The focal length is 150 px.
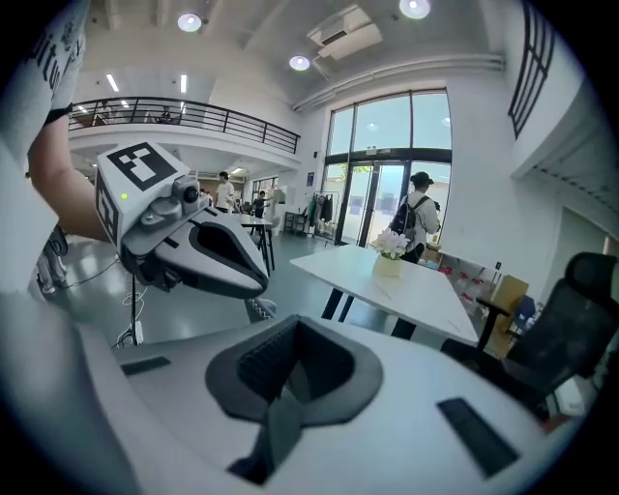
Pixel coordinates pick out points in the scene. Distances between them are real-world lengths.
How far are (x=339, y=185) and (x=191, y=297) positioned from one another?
4.24 metres

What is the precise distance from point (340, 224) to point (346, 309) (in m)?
3.40

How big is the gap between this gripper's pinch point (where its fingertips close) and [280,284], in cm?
180.8

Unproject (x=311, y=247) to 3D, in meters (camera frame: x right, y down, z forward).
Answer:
(0.196, 0.017, 3.695)

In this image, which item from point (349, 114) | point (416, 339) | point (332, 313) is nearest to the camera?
point (332, 313)

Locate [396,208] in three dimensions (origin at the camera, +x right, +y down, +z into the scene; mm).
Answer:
(2116, -877, 2979)

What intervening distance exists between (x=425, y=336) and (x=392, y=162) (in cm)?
347.6

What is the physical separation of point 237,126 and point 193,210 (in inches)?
196.67

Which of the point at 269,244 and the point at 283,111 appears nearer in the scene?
the point at 269,244

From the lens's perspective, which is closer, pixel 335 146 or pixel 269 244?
pixel 269 244

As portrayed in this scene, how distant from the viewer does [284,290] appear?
172.1 cm

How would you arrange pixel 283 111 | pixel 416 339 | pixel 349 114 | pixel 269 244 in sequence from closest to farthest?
pixel 416 339
pixel 269 244
pixel 349 114
pixel 283 111

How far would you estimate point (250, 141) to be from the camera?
3548 millimetres

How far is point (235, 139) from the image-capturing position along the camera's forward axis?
329.5 centimetres

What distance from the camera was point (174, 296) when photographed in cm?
118.9

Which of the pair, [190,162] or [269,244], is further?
[190,162]

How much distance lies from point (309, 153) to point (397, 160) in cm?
267.3

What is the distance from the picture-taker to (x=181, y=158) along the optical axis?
3407 mm

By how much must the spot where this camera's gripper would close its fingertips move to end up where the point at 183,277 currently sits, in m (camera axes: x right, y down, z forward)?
(-0.090, -0.028, -0.011)

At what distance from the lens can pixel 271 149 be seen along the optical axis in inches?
155.27

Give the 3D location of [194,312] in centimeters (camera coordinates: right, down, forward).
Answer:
(-100.2, 61.1, 108.7)

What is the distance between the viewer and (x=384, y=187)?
10.203 ft

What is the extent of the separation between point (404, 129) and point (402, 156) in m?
0.71

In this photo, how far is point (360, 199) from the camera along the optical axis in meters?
3.64

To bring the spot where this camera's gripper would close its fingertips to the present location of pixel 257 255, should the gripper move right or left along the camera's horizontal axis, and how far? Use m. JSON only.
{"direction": "left", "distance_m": 0.044}

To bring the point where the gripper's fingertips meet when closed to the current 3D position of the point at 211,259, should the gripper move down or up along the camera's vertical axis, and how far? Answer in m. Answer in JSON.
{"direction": "up", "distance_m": 0.042}

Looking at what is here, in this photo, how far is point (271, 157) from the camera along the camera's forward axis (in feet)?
13.43
